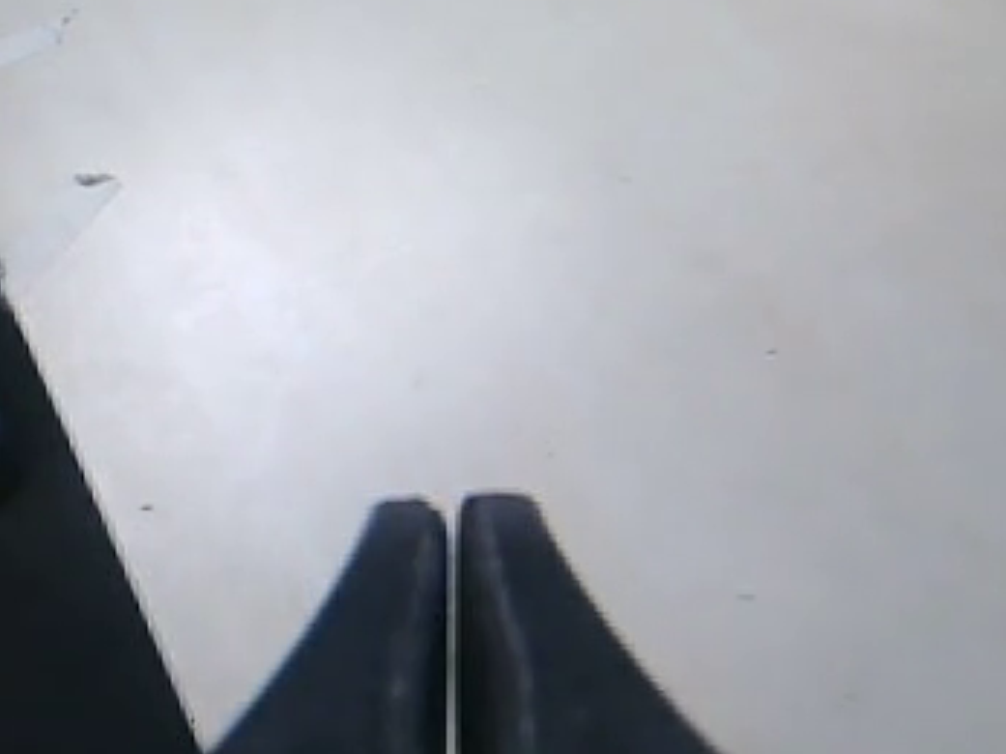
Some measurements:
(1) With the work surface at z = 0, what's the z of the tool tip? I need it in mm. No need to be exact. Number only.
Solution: 293
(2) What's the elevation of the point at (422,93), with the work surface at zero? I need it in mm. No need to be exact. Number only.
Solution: 0
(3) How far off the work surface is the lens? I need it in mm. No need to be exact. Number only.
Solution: 403
